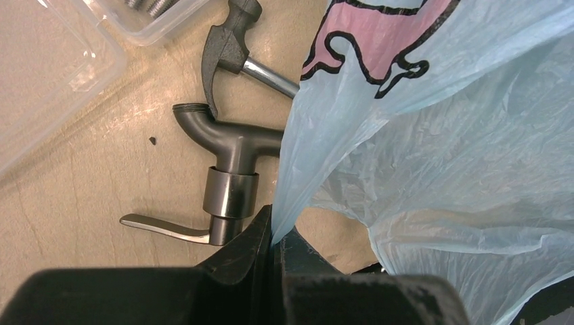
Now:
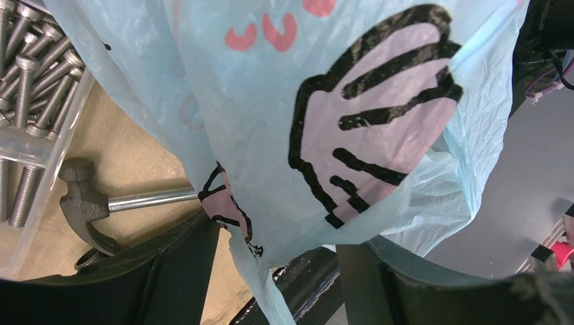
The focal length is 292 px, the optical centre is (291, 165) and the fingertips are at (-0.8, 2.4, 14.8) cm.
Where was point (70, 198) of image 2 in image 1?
[224, 26]
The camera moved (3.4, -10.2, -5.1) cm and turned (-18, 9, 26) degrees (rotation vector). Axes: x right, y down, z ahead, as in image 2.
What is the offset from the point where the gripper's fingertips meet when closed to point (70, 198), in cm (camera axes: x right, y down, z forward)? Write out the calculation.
Match in image 1: (224, 26)
Lens distortion: small
Corrected for the turn = (224, 26) rotated by (18, -9, -26) degrees = (56, -51)
Parallax in y = -51 - 198 = -249 px
Pixels from centre = -51 - 165 = -216 px
Depth = (focal length * move down - pixels from centre * move ahead) / parallax = (292 * (-10.2) - (-216) * (-5.1)) / (-249) = (-2978.4 - 1101.6) / (-249) = -4080 / (-249) = 16.4 cm
Right of the camera: about -12.6 cm
Down from the camera: about 1.9 cm
Offset = (right, down, depth) - fingertips = (-12.6, 1.9, 16.4) - (-0.8, 2.4, 14.8) = (-11.8, -0.5, 1.6) cm
Between the fingers? no
